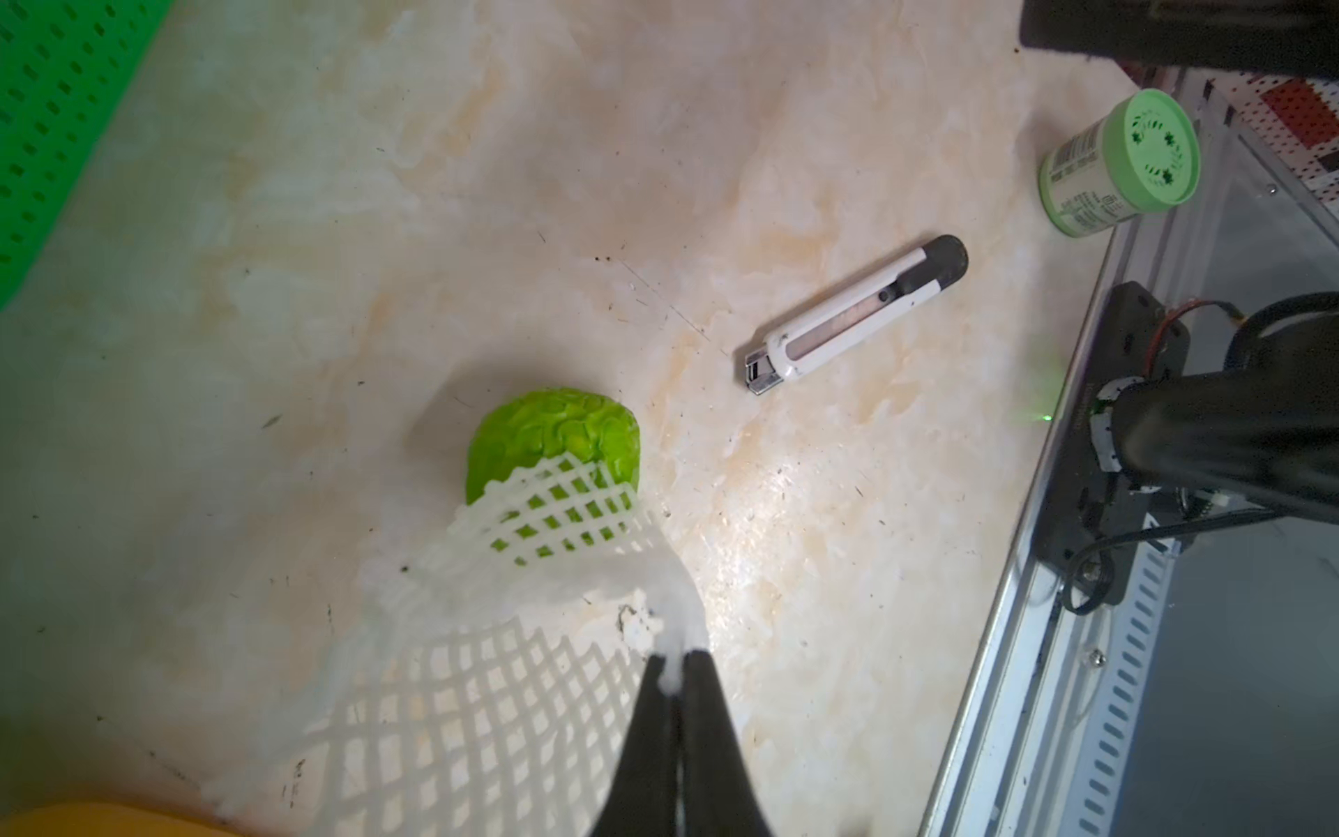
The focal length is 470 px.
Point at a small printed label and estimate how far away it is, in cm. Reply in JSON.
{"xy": [1090, 204], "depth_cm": 30.0}
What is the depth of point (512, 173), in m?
0.22
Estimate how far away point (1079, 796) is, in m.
0.28
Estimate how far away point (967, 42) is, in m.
0.32
